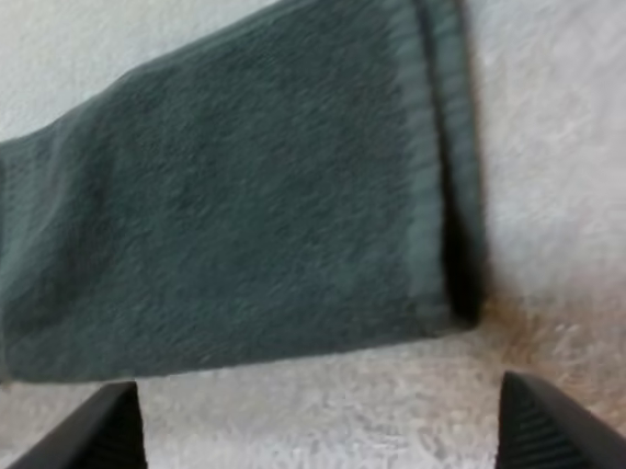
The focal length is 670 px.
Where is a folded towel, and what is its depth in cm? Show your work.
Position in the image: (209, 227)
Edge pixels: (176, 50), (217, 367)
Size in pixels = √((217 - 176)² + (367 - 50)²) = 320 px
Real size ≈ 14.2 cm
Depth = focal length · real size / size in pixels = 670 · 14.2 / 320 = 29.7 cm
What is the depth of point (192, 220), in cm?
28.4
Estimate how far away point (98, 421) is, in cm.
9.3
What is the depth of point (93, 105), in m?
0.330
